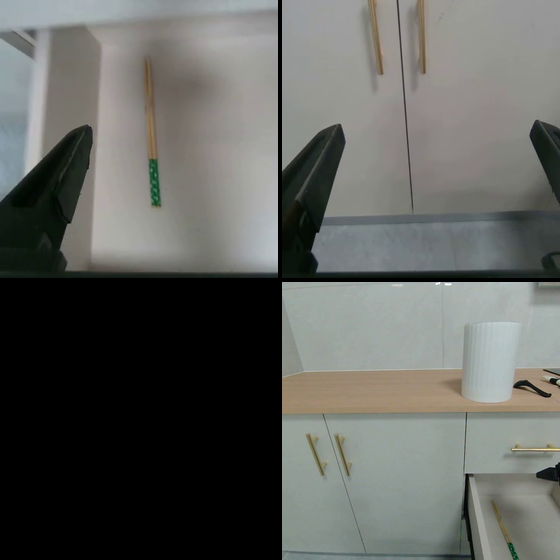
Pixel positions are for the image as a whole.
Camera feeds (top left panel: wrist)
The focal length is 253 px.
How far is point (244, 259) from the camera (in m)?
0.35
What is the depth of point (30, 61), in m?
0.28
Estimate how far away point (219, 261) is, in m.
0.36
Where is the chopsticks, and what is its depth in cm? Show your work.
Location: (152, 132)
Edge pixels: (145, 58), (156, 206)
Span in the image = sqrt((156 - 145)**2 + (206 - 58)**2) = 148 px
Actual span ~ 23.5 cm
Depth = focal length * actual span / span in the image = 253 * 23.5 / 148 = 40.2 cm
